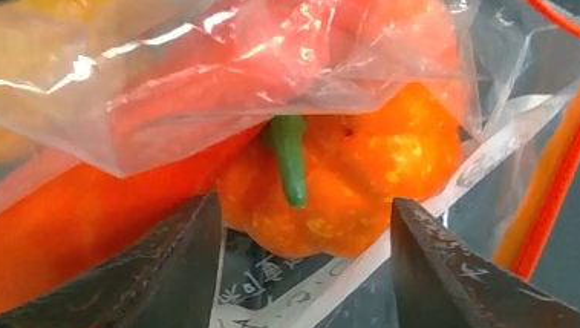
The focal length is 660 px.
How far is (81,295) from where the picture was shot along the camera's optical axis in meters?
0.091

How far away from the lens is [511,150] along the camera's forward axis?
231 mm

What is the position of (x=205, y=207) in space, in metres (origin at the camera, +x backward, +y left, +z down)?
(-0.135, 0.017, 0.009)

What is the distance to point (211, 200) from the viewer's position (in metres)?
0.142

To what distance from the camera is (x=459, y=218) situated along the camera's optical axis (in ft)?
0.749

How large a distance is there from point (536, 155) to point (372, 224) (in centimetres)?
10.1

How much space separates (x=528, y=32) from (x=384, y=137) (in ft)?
0.373

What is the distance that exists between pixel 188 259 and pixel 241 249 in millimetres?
100

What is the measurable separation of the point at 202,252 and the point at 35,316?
1.91 inches

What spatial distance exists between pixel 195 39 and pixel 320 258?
0.110 m

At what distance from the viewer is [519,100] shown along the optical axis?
0.230 meters

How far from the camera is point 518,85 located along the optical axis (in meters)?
0.231

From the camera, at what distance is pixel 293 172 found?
15.8cm

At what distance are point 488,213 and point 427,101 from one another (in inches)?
3.65

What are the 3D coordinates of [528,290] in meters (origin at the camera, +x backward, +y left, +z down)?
(-0.092, -0.034, 0.018)

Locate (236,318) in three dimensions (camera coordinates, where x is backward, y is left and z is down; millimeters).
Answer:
(-213, 17, 49)

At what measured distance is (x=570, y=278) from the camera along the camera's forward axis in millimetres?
234

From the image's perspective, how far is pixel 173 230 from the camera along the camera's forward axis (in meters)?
0.120
